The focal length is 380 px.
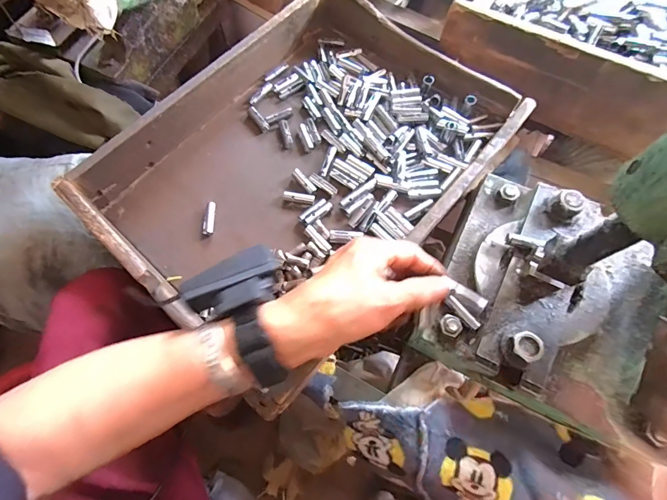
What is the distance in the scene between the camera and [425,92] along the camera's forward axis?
0.50m

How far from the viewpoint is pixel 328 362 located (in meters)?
0.41

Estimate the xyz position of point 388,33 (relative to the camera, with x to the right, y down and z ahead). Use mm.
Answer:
(71, -291, 510)

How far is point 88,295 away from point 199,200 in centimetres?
16.0

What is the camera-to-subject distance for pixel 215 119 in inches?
19.58

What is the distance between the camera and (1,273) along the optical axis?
0.43 metres

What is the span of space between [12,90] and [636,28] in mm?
874

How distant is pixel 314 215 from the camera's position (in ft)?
1.46

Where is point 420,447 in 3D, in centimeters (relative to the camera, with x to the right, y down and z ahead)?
(7.8, 18.2, 37.6)

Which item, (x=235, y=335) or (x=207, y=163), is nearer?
(x=235, y=335)

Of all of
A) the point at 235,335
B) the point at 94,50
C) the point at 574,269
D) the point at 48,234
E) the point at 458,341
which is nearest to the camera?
the point at 235,335

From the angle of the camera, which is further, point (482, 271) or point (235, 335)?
point (482, 271)

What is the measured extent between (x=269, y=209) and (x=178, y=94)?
0.17m

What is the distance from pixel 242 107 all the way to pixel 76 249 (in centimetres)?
29.0

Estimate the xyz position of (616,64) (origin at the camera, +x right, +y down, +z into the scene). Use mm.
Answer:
(319, -213, 464)

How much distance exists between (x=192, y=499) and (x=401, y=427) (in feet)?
0.83

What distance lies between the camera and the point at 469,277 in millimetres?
401

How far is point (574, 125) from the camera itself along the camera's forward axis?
1.733 ft

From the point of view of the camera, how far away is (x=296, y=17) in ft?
1.64

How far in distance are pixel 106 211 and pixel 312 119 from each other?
284mm

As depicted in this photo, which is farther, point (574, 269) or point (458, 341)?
point (458, 341)

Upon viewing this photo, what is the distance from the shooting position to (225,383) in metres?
0.25

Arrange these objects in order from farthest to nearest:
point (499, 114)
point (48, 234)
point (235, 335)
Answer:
point (499, 114) → point (48, 234) → point (235, 335)
